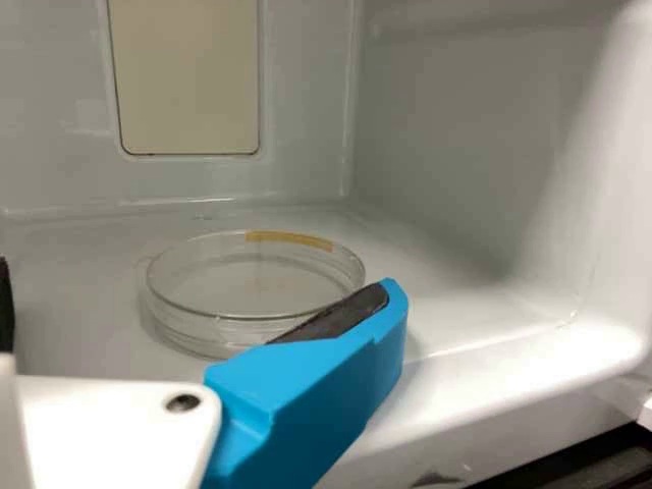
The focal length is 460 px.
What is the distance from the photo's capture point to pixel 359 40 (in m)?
0.311

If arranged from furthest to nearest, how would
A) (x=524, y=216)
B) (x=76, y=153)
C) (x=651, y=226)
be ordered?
1. (x=76, y=153)
2. (x=524, y=216)
3. (x=651, y=226)

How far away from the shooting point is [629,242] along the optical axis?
6.73 inches

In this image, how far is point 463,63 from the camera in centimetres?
24.3

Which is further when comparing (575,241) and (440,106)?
(440,106)

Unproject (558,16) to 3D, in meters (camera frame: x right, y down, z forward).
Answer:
(0.095, -0.093, 0.189)

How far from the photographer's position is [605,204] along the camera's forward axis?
7.01 inches

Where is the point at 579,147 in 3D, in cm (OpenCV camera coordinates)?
(10.2, -3.9, 18.6)

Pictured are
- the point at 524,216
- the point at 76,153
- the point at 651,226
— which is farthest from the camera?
the point at 76,153

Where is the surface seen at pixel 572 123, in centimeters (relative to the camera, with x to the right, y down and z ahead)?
(10.0, -4.9, 18.8)

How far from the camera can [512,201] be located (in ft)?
0.721

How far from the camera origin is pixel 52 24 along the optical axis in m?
0.265

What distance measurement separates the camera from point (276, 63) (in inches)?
11.98

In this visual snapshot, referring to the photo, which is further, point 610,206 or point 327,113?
point 327,113

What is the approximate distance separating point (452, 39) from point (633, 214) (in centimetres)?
13.5

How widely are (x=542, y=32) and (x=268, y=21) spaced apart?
0.167 m

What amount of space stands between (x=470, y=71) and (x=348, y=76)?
10.4 centimetres

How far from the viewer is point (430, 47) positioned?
0.265m

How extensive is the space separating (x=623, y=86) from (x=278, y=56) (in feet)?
0.672

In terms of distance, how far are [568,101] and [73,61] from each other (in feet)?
0.885

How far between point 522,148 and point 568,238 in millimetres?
48

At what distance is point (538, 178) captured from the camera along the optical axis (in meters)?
0.205

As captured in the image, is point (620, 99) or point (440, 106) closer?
point (620, 99)
